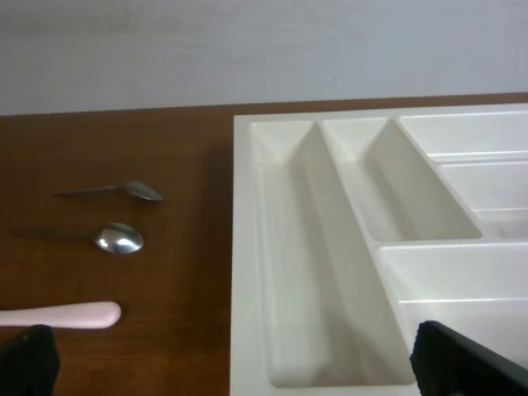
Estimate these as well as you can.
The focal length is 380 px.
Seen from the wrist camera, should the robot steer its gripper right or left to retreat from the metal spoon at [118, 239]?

right

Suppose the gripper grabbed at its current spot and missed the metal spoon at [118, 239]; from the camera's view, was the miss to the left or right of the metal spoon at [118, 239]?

right

